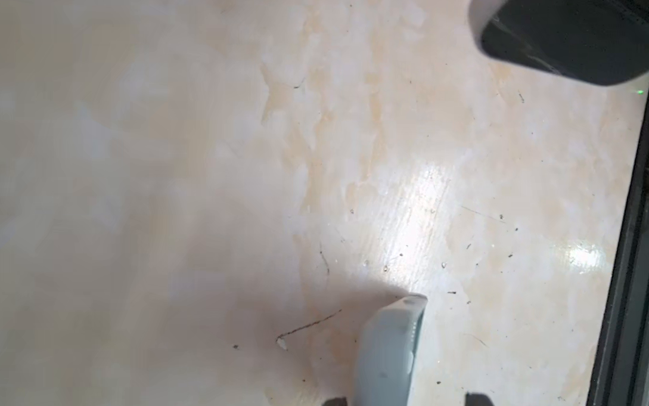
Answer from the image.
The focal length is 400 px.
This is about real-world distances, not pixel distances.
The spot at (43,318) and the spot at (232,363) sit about 76 millimetres from each other.
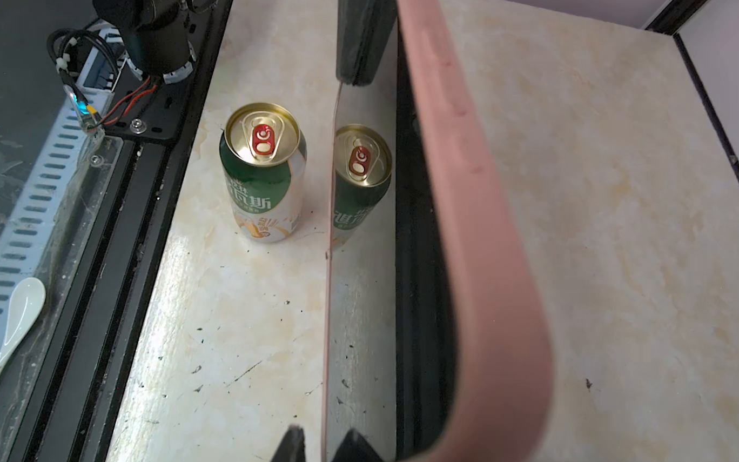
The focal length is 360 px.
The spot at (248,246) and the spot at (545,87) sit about 458 millimetres from each other.
